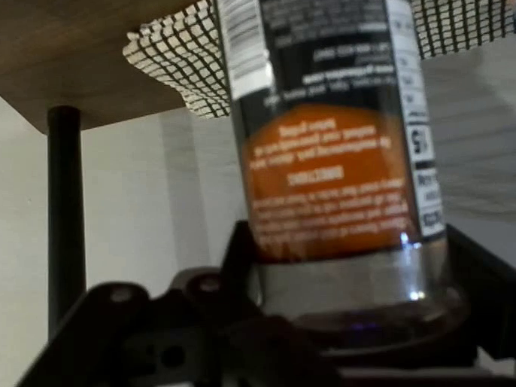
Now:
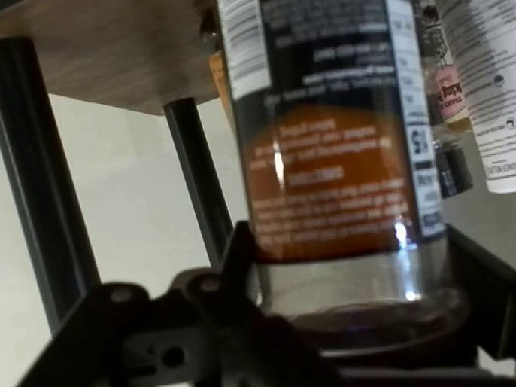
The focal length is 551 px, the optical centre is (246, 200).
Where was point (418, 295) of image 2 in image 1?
moved
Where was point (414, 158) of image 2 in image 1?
moved
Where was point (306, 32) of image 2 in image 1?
moved
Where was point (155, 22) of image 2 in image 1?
out of view
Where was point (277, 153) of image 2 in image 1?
moved
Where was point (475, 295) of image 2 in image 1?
on the gripper
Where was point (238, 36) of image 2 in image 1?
moved
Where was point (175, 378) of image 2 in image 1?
on the gripper
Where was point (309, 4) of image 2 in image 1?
moved
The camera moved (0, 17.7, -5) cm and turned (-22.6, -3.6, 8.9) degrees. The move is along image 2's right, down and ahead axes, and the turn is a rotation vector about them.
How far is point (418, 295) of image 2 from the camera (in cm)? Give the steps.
Match in image 1: it moved, so can't triangulate
Estimated depth ≈ 12.5 cm
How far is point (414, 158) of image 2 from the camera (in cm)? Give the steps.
Match in image 1: it moved, so can't triangulate
Estimated depth ≈ 12.7 cm
